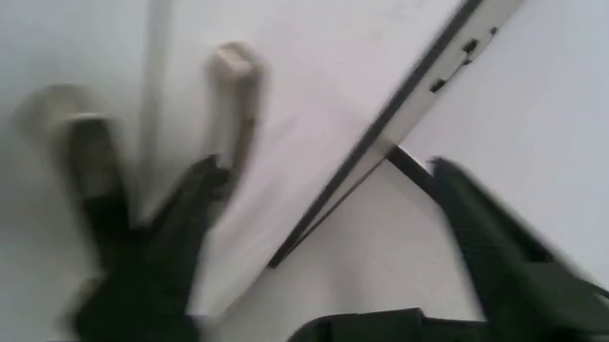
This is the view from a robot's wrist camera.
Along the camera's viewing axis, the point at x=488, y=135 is 1.45 metres out.
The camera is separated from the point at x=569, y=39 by 1.10 metres.
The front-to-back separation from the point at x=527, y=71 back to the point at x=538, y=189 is 0.19 metres.
